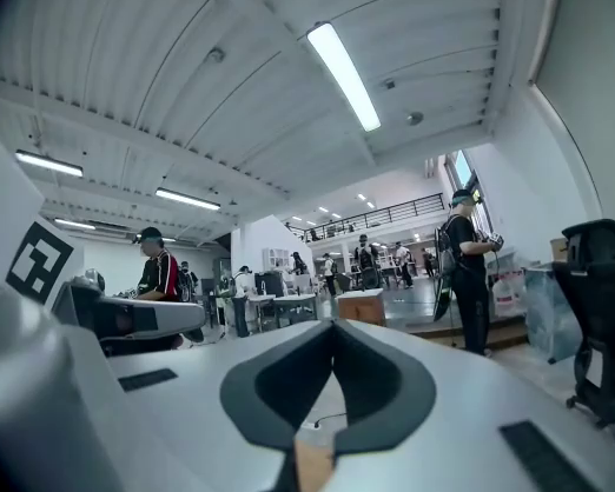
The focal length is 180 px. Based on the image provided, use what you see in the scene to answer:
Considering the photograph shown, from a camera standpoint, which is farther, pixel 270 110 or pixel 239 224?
pixel 239 224

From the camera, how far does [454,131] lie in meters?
1.77

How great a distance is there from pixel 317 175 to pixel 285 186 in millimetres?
664

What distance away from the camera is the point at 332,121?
1.84 meters

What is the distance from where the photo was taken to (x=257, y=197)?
3538 millimetres

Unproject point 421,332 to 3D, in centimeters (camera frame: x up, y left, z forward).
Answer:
(-106.6, -132.3, 175.8)

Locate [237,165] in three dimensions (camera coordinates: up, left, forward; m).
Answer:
(1.207, 1.093, 2.523)

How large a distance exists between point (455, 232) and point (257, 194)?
10.789 ft

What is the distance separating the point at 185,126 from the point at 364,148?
7.463 feet

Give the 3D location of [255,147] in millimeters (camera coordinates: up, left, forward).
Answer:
(1308, 737, 2196)

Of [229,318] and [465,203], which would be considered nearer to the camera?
[465,203]

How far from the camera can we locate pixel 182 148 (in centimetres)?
193.8

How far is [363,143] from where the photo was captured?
6.812 ft

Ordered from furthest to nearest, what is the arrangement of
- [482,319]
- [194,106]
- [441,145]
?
[441,145]
[194,106]
[482,319]

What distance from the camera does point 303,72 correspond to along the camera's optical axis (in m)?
1.22

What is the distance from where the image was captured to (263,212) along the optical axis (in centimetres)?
398.4

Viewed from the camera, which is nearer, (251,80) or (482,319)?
(482,319)

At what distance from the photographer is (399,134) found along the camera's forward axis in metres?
2.03

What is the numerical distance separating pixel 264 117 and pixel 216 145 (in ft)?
2.58

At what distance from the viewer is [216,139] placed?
1.94 metres

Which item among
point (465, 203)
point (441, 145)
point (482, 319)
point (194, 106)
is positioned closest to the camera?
point (482, 319)

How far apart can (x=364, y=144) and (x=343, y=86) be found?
1.10 meters

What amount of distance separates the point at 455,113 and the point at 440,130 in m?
0.35
